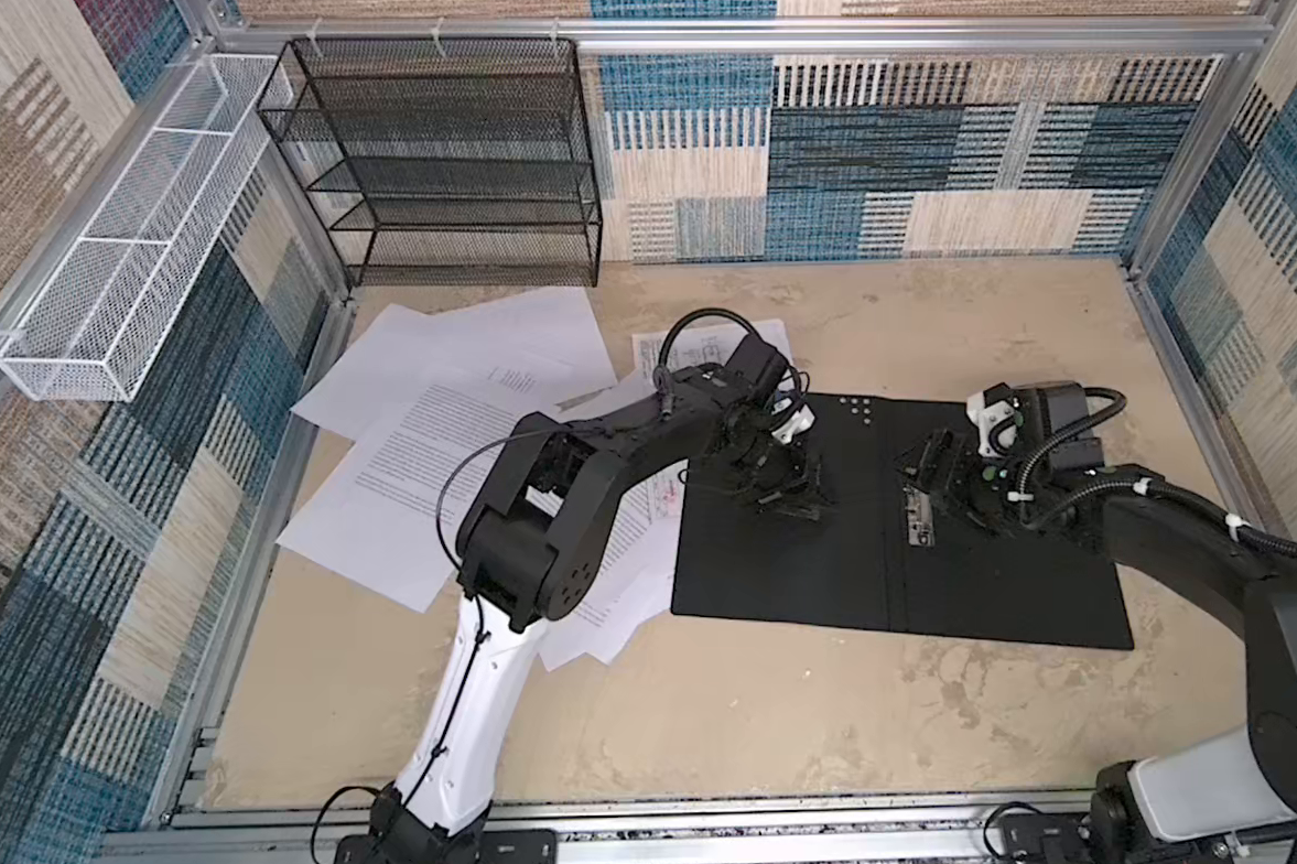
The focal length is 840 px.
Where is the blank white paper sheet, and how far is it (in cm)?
(401, 346), 115.9 cm
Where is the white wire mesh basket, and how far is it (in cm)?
(87, 331), 71.3 cm
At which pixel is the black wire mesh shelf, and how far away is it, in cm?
(428, 161), 112.7 cm
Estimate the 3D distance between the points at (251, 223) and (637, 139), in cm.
49.9
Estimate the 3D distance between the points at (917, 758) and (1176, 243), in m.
0.809
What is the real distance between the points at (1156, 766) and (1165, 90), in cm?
80.8
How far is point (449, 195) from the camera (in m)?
1.170
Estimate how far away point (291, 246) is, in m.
1.152
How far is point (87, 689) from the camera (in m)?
0.765
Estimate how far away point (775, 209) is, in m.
1.205
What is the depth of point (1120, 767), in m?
0.675
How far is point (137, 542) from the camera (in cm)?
82.6
